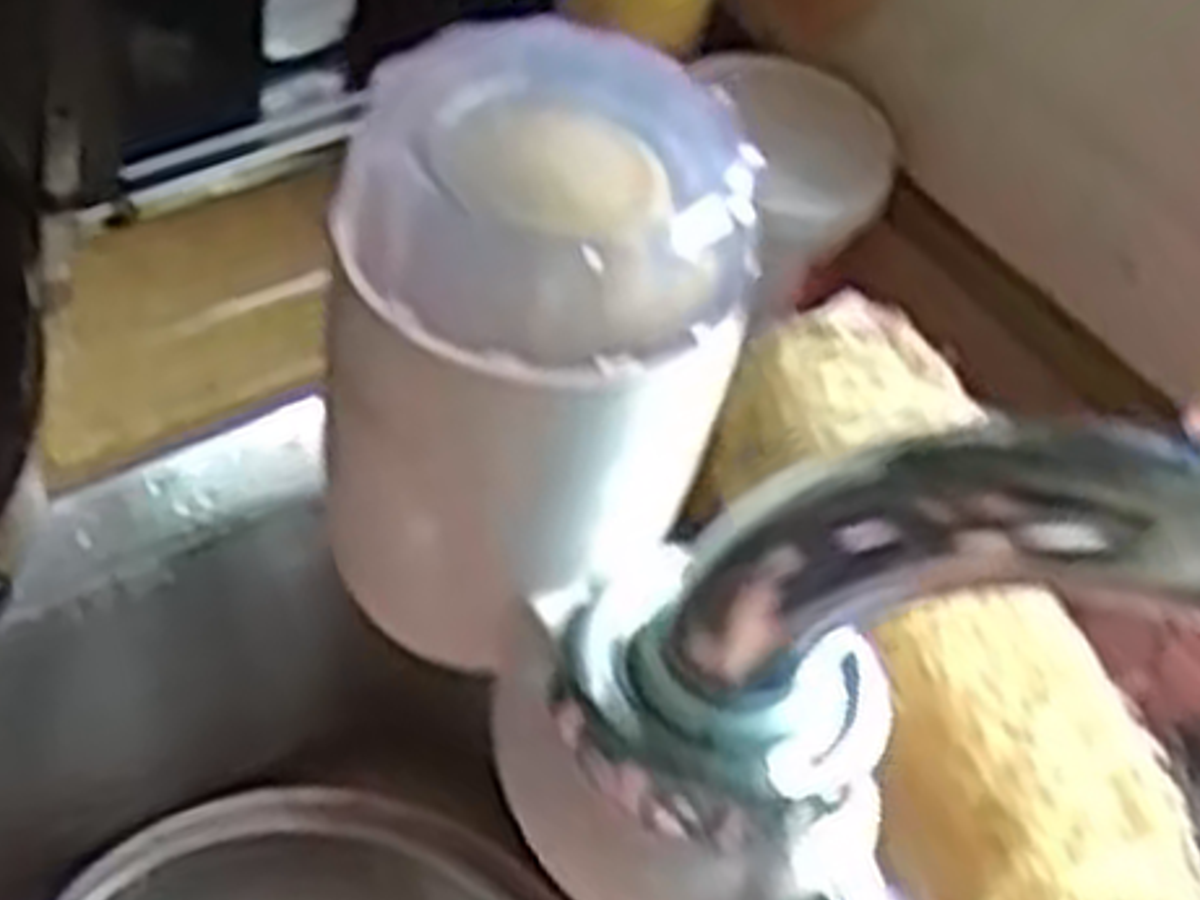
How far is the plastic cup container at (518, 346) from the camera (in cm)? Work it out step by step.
Endpoints: (485, 22), (485, 678)
Actual size ≈ 10.5 cm
Apparent size = 678 - 22 = 656 px
Focal length ≈ 2070 px
Depth = focal length * actual size / apparent size = 2070 * 10.5 / 656 = 33.1 cm
